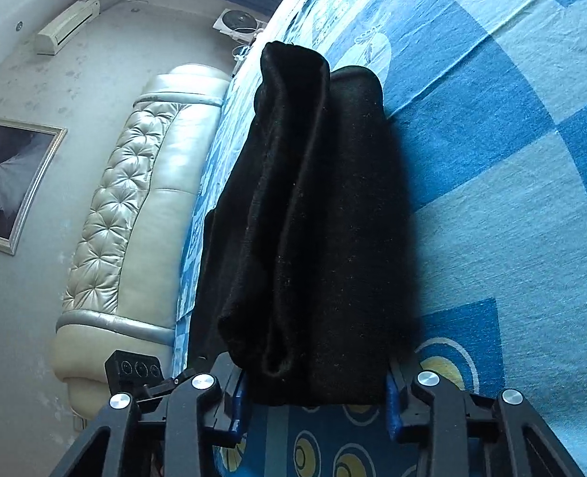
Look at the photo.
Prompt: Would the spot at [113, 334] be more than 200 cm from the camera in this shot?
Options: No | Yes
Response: No

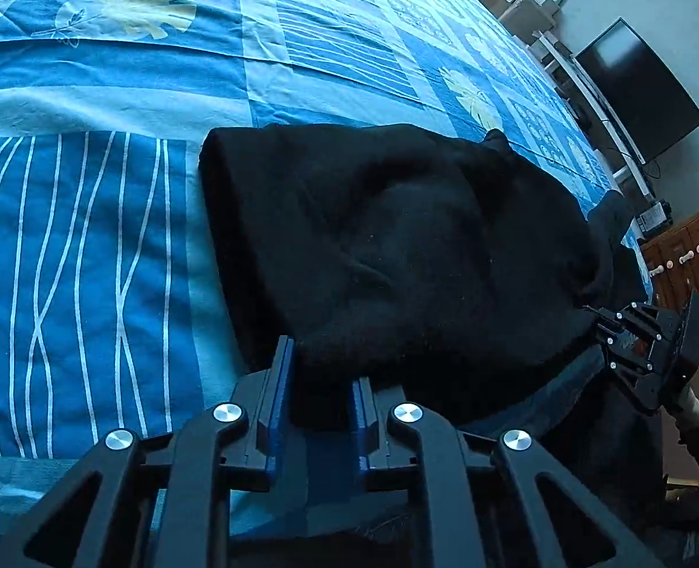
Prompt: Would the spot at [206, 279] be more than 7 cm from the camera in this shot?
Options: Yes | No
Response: Yes

